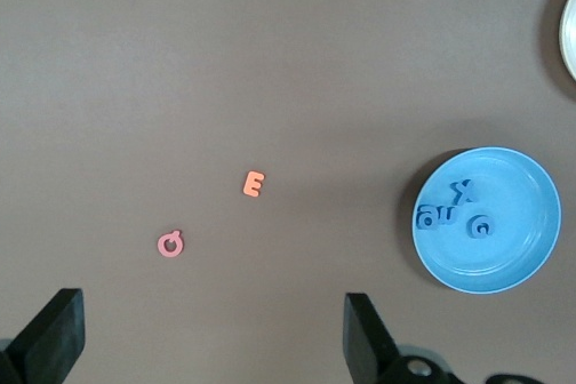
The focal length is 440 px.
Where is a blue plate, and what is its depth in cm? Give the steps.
Location: (486, 221)
Endpoints: (413, 220), (560, 220)
Apparent size = 560 - 413 = 147 px
Actual size ~ 19.2 cm
Distance = focal length * actual size / apparent size = 440 * 19.2 / 147 = 57.5 cm
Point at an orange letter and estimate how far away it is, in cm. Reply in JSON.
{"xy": [253, 184], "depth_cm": 58.7}
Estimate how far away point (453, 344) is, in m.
0.624
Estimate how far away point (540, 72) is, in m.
0.583
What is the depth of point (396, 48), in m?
0.577
